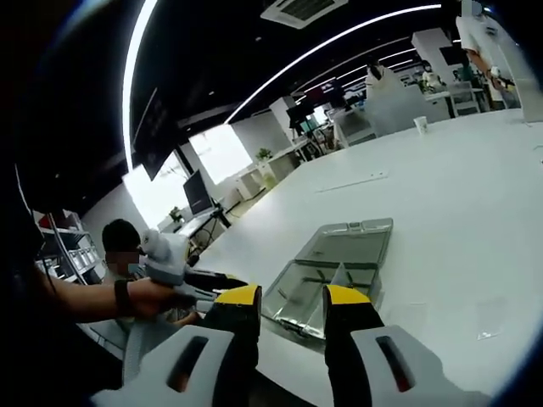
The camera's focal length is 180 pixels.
<question>What is the direct line distance between the surface at (340,214) and the surface at (205,187) in millimeters?</question>
<answer>731 millimeters</answer>
<question>What is the direct line distance between the surface at (352,236) and the surface at (372,273) in millimeters?</question>
<answer>114 millimeters</answer>
<question>What is the direct line distance between the surface at (336,122) and the surface at (318,292) in millimeters?</question>
<answer>2257 millimeters</answer>
<question>Give me the range from the camera to the surface at (372,273). Give it in millimeters.</question>
<answer>220 millimeters</answer>
<question>How far does the camera sit from the surface at (352,236) in millimeters?</question>
<answer>327 millimeters</answer>
<question>Which is more close to camera, the surface at (336,122) or the surface at (271,347)?</question>
<answer>The surface at (271,347)</answer>
<question>The surface at (340,214) nearer to the lens than the surface at (318,292)? Reply YES or NO.</question>
<answer>NO</answer>
<question>At what distance from the camera does the surface at (205,187) appear in millimeters?</question>
<answer>891 millimeters</answer>
